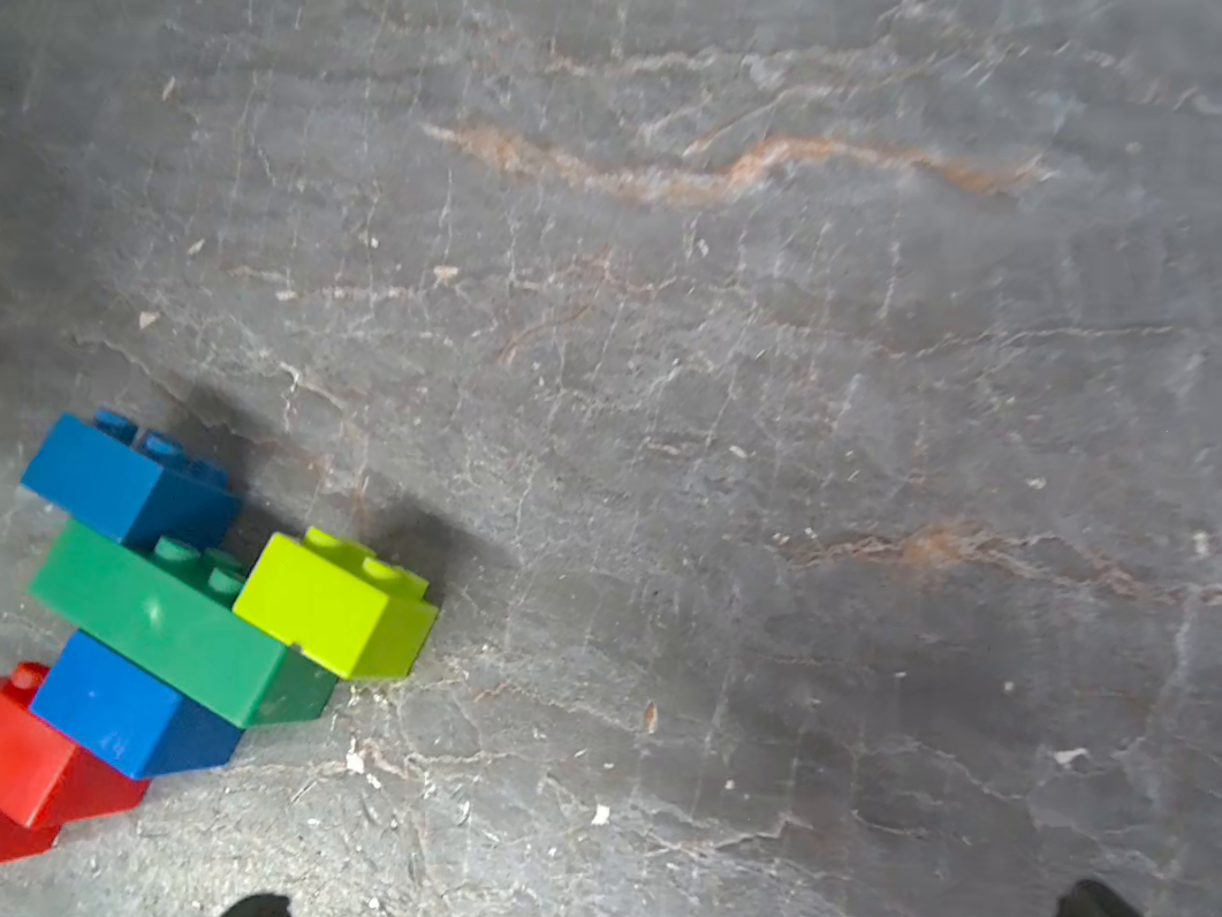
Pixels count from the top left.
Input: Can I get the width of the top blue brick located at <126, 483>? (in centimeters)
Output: To fit around the top blue brick located at <126, 483>, the fingers should spread 2.6 centimetres.
